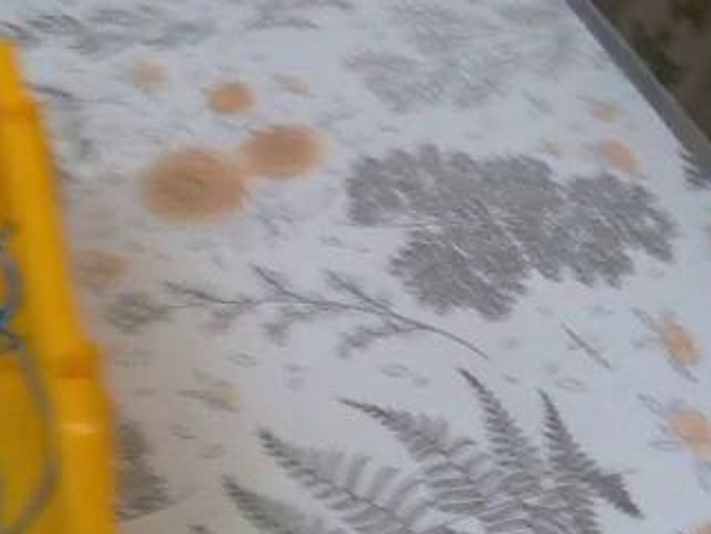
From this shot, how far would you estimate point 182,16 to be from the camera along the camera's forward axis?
1.323 ft

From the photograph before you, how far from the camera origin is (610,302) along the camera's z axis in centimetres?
32.5

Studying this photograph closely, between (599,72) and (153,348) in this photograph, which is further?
(599,72)

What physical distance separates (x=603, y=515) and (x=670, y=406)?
0.051 metres

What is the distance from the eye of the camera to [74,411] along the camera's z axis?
0.182 meters

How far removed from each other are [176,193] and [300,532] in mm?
143

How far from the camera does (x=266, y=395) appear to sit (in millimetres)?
279

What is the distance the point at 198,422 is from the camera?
270 mm

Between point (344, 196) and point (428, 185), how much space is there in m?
0.035

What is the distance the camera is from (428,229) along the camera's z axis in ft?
1.103

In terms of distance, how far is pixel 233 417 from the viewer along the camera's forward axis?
0.273 metres

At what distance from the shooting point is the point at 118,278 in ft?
0.989

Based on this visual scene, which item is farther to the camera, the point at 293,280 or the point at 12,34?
the point at 12,34

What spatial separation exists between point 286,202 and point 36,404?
0.124 m

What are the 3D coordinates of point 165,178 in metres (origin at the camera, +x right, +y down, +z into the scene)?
(-0.075, -0.034, 0.335)

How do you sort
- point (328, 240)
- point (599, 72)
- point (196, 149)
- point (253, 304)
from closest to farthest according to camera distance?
point (253, 304)
point (328, 240)
point (196, 149)
point (599, 72)

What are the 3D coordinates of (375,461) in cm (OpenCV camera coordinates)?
(0.6, 6.1, 27.0)

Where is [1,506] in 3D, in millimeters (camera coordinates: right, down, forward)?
(-102, 69, 240)

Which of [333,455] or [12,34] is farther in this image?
[12,34]

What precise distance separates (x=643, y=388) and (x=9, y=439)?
0.686 ft

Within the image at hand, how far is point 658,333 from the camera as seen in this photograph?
31.9cm

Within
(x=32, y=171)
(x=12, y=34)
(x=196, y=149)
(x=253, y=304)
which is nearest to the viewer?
(x=32, y=171)

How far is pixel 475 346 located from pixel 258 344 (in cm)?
7.5
